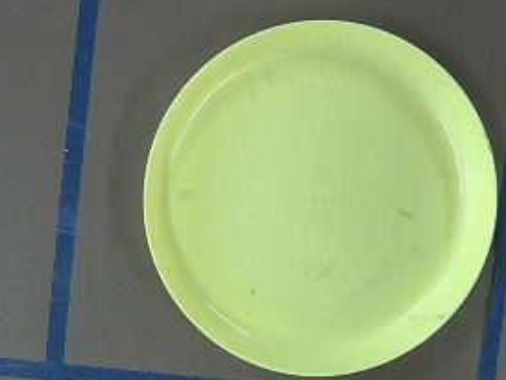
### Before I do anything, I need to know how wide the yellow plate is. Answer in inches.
7 inches

